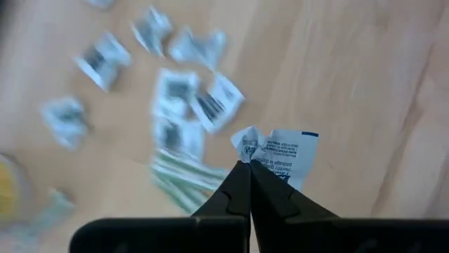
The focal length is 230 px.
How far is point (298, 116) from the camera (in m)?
0.241
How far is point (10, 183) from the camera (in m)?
0.251
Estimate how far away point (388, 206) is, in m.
0.228
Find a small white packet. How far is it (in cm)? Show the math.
Location: (215, 105)
Opposite edges: (199, 119), (234, 85)
Size in the image = sqrt((234 - 199)**2 + (119 - 85)**2) = 49 px
Physical size ~ 5.2 cm
Distance from the camera = focal length * physical size / size in the image = 230 * 5.2 / 49 = 24.4 cm
